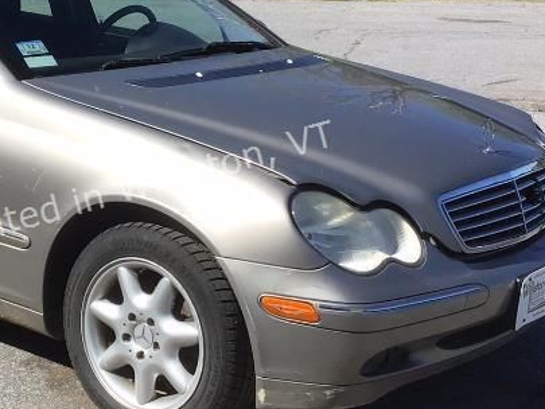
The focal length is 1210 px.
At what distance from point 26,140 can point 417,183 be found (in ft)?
4.25

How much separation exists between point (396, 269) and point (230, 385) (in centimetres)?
61

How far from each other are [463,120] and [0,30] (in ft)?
5.71

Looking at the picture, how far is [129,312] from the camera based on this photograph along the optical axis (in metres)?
3.86

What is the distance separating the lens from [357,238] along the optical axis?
3.64 meters

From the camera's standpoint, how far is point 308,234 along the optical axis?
3.58 metres

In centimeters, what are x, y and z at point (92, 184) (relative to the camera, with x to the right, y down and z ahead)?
(-58, -6, 383)

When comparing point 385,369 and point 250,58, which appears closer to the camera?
point 385,369

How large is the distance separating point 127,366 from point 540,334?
188cm

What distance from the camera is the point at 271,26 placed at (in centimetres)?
1639

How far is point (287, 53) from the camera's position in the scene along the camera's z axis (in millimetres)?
5180

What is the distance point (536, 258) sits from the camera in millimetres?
4084

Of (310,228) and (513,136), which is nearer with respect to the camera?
(310,228)

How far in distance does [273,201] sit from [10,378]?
1398mm

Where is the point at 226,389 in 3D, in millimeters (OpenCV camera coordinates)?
(-140, 562, 3679)

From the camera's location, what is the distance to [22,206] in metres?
4.01

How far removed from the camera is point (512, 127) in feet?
15.7

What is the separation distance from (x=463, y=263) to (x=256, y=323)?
0.69 metres

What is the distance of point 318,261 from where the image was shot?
11.6 ft

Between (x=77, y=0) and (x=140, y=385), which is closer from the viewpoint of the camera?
(x=140, y=385)

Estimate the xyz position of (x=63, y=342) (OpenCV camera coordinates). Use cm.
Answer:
(-79, 53, 454)
